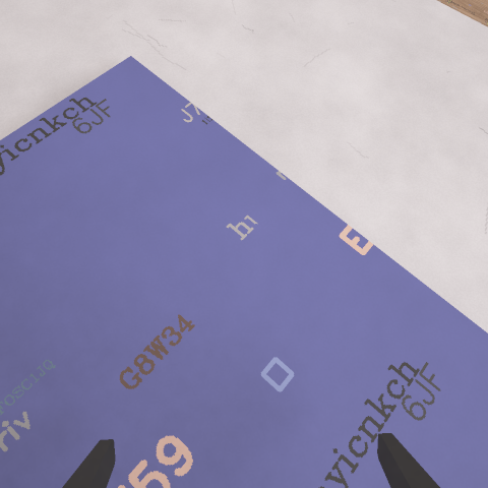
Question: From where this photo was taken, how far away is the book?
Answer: The book sits about 15.0 cm away.

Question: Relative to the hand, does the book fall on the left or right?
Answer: Left.

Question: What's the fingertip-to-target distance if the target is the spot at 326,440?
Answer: approx 3.9 cm

